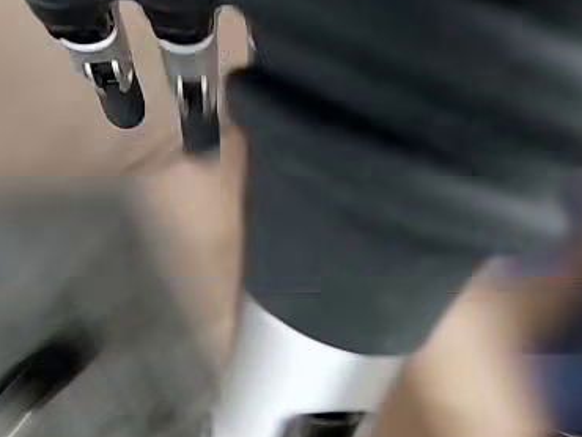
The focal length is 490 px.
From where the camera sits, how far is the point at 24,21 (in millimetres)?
361

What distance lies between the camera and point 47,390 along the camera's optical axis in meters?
0.63

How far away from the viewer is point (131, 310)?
0.72 metres

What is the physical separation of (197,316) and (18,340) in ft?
0.90

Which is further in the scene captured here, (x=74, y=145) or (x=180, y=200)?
(x=180, y=200)

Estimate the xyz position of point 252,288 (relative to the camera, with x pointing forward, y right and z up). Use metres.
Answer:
(0.151, -0.012, -0.022)

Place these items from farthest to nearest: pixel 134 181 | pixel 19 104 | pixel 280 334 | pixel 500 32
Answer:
pixel 134 181, pixel 19 104, pixel 280 334, pixel 500 32

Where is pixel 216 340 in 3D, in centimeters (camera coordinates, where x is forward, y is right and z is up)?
(79.7, -12.5, -20.4)

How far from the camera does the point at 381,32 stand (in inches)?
3.72

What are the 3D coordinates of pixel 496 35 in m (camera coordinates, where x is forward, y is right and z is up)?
(0.086, 0.032, 0.028)

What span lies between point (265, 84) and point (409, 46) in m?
0.03

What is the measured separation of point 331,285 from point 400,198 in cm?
4.0

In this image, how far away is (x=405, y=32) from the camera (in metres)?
0.09

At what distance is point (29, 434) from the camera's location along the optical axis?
1.999 ft

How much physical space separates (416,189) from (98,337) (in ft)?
2.26

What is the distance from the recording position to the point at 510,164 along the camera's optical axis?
0.10m

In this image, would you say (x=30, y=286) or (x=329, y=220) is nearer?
(x=329, y=220)

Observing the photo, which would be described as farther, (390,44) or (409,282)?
(409,282)

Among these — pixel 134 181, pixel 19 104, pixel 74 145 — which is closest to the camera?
pixel 19 104

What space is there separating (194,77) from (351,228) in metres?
0.06

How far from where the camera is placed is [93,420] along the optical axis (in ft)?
2.17

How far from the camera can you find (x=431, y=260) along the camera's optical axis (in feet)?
0.41

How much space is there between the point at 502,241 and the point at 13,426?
700 mm
